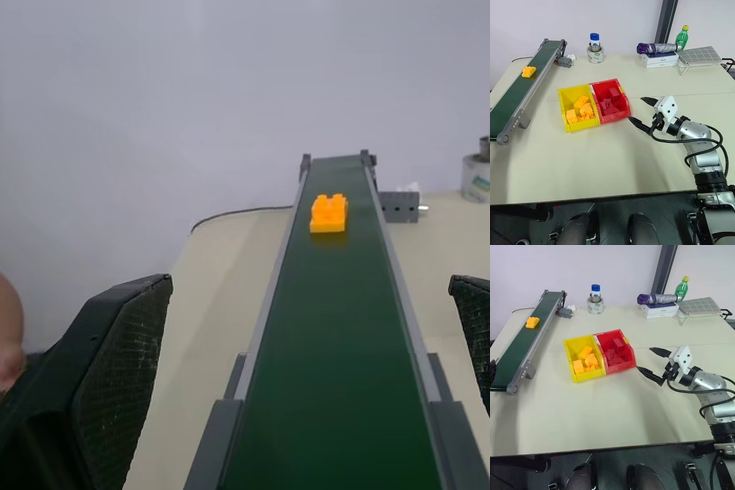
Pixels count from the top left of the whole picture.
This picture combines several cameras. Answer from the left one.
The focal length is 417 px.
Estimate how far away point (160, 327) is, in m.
0.10
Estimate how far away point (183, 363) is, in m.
0.35
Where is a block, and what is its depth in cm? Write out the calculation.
Pixel: (328, 212)
Opposite edges: (311, 213), (346, 213)
Span in pixels = 346 − 311 = 35 px
Actual span ≈ 3.0 cm
Distance from the camera = focal length × actual span ÷ span in pixels = 417 × 3.0 ÷ 35 = 35.7 cm
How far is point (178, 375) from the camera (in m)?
0.34
